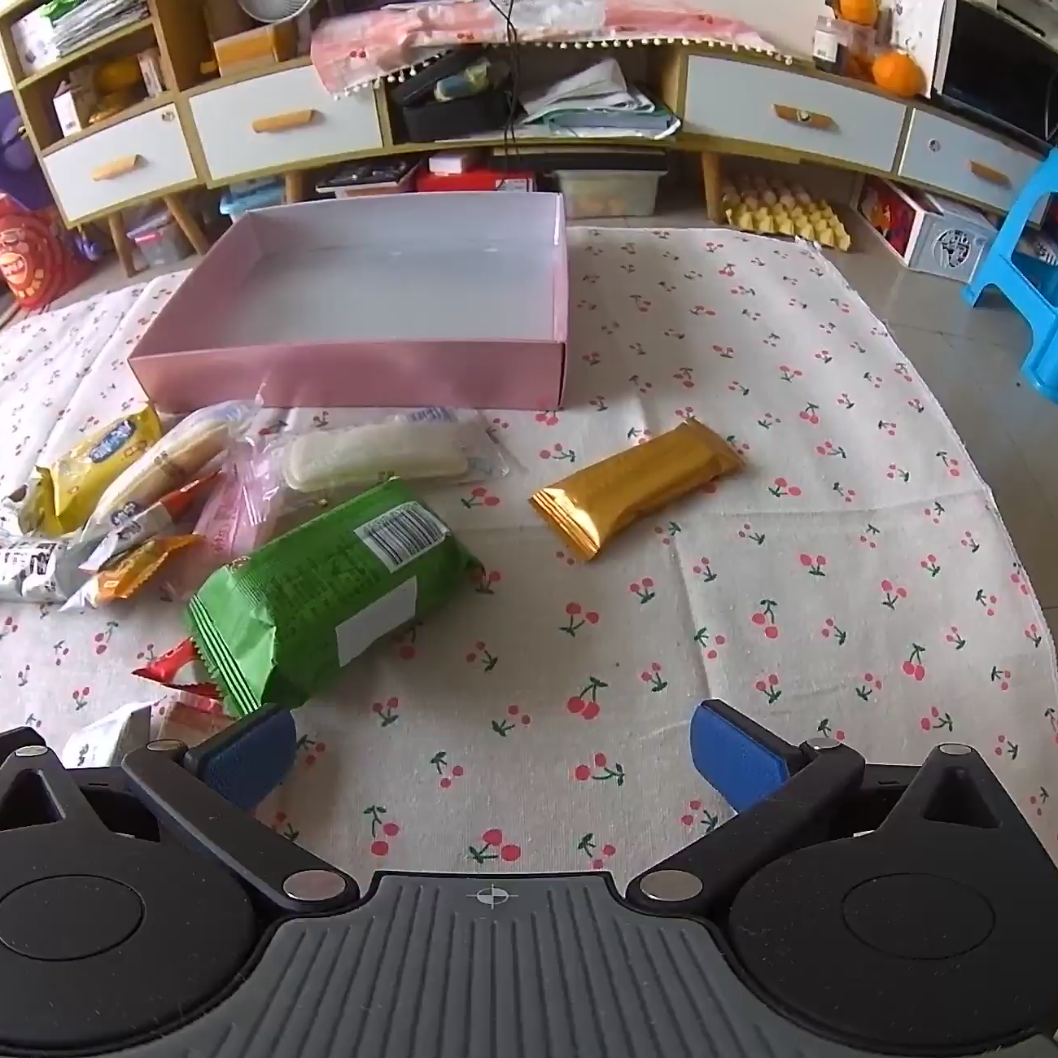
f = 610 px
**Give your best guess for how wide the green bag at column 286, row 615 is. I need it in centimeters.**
4.9 cm

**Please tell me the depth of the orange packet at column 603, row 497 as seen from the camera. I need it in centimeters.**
26.2 cm

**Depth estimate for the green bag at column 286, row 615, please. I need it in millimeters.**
184 mm

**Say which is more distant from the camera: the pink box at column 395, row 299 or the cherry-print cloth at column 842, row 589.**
the pink box

